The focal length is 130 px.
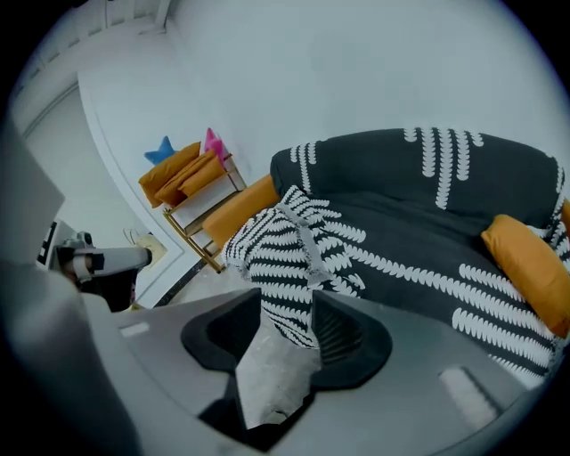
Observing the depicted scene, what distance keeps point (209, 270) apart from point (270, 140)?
1.292 metres

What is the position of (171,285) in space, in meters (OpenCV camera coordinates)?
(-1.181, 0.614, 1.054)

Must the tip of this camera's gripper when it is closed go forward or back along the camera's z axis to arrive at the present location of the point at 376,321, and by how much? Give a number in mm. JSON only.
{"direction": "back", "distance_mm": 57}

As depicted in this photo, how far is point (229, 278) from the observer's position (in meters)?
1.027

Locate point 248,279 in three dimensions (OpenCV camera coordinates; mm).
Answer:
(-158, 225, 527)

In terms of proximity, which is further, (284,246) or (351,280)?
(284,246)

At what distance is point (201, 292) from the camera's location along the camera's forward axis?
3.314 feet

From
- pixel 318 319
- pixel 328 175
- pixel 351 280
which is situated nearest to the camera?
pixel 318 319

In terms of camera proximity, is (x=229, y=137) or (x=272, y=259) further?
(x=229, y=137)

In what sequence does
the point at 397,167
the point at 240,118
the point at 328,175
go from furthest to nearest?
the point at 240,118, the point at 328,175, the point at 397,167

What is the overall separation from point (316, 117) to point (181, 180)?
3.039ft

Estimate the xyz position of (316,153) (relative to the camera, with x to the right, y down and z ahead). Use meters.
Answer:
(0.151, -0.366, 0.625)

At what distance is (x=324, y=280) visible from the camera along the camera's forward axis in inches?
13.07

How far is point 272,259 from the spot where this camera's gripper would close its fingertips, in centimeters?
36.2

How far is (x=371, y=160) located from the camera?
462 mm

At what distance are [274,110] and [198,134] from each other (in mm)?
747

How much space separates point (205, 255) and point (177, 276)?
1.460 feet

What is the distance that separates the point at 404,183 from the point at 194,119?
5.050 ft

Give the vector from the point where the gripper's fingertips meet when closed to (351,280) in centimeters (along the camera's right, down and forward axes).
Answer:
(15.9, 7.5, 17.8)

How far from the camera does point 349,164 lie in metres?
0.535

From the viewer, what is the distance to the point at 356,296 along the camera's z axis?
10.56 inches

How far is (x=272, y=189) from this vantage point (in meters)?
0.880

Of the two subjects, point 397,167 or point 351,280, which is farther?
point 397,167

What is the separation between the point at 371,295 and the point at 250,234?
1.906ft

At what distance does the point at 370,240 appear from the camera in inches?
14.61

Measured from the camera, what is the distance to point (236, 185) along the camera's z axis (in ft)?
4.288

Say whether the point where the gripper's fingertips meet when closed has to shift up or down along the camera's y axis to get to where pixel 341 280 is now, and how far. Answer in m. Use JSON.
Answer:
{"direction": "down", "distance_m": 0.078}
